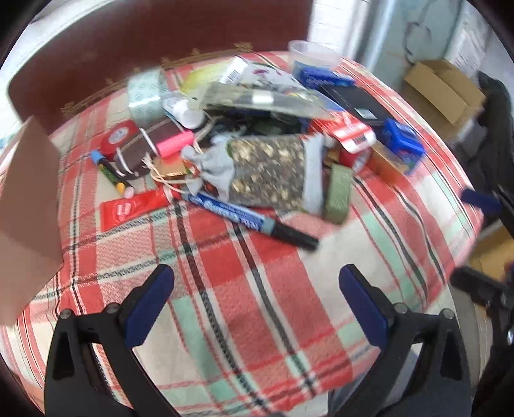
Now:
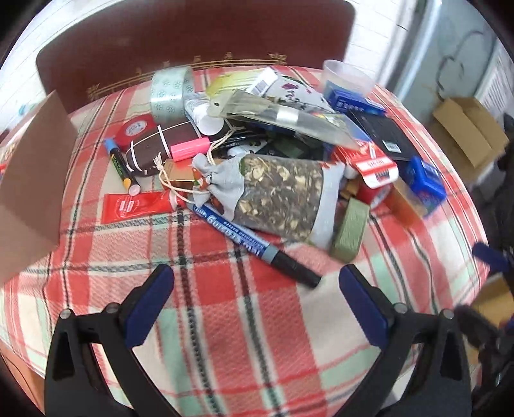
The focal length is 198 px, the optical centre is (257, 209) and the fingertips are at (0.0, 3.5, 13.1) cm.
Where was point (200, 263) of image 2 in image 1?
[204, 248]
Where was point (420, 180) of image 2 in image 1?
[397, 140]
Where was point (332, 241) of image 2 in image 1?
[323, 206]
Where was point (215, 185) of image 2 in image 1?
[206, 171]
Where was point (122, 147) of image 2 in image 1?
[109, 156]
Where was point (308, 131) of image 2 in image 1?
[283, 109]
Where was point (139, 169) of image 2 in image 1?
[129, 172]
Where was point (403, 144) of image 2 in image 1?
[376, 110]
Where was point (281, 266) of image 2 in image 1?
[280, 235]
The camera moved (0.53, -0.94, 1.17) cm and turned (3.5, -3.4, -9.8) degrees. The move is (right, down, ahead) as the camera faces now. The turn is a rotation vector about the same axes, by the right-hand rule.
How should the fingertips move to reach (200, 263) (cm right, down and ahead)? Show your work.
Match in image 1: (204, 248)
Lens distortion: too large to triangulate
Depth by eye ~ 16.1 cm
Right of the camera ~ -5.0 cm
Down from the camera ~ 4.7 cm
From the fingertips = (right, down, depth) - fingertips = (-5.0, 4.7, 16.1) - (0.0, 3.5, 13.1) = (-5.0, 1.2, 3.0) cm
Between the fingers? no
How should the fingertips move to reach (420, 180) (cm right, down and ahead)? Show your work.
Match in image 1: (397, 140)
Lens distortion: too large to triangulate
Depth by eye ~ 17.4 cm
Right of the camera ~ 19.4 cm
Down from the camera ~ -3.4 cm
From the fingertips = (right, down, depth) - fingertips = (19.4, -3.4, 17.4) - (0.0, 3.5, 13.1) = (19.4, -6.9, 4.3) cm
Between the fingers? no
